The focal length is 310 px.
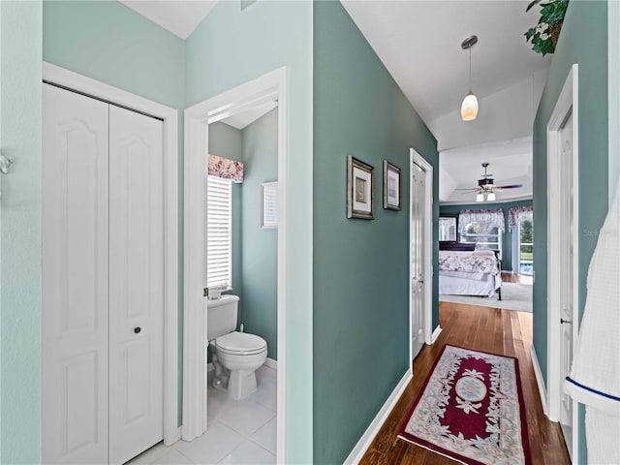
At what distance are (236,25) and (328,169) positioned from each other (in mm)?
1013

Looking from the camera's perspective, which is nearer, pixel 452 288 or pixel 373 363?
pixel 373 363

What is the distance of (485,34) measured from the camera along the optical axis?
2.33 metres

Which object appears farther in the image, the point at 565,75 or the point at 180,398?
the point at 180,398

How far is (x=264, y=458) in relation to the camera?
1.87 metres

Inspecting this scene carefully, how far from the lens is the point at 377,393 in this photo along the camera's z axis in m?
2.18

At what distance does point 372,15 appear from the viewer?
73.3 inches

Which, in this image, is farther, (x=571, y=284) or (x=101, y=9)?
(x=571, y=284)

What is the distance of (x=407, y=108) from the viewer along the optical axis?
2.86 m

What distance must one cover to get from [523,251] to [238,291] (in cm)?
952

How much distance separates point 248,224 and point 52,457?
218 cm

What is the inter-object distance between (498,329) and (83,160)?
4976 mm

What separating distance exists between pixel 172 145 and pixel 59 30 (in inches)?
28.4

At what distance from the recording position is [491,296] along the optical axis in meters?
6.39

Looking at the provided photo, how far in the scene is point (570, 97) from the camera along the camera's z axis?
5.30 ft

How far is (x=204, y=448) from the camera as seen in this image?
1952mm

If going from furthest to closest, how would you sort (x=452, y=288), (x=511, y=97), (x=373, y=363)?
(x=452, y=288) → (x=511, y=97) → (x=373, y=363)

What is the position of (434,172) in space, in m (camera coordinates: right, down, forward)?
(1.58, -0.76, 3.90)

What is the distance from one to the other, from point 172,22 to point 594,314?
7.91 ft

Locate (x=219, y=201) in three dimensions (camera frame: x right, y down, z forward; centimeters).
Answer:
(-91, -32, 309)

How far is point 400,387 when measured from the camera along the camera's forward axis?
264cm

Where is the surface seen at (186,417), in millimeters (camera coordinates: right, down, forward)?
(-812, 1214, 2020)

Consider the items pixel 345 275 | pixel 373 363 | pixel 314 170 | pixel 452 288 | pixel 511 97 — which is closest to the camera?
pixel 314 170
